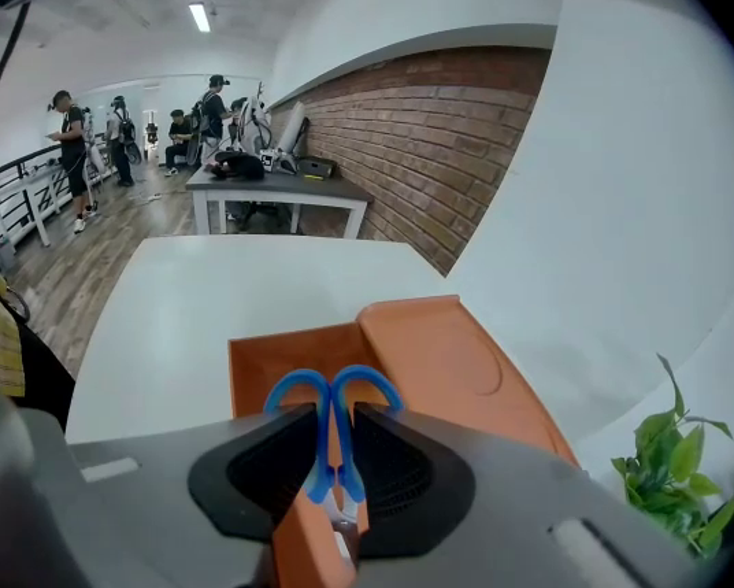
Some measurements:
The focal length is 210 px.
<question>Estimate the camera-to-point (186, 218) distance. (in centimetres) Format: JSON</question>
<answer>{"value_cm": 161.2}</answer>
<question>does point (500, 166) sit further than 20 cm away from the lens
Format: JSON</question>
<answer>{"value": true}</answer>
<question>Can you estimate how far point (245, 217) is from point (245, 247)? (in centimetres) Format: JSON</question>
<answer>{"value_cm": 189.6}</answer>
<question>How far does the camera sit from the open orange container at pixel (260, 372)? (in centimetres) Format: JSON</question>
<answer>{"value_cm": 16.9}</answer>
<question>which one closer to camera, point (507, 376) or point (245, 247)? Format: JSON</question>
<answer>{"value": "point (507, 376)"}</answer>
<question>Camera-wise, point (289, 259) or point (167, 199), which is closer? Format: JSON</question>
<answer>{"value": "point (289, 259)"}</answer>
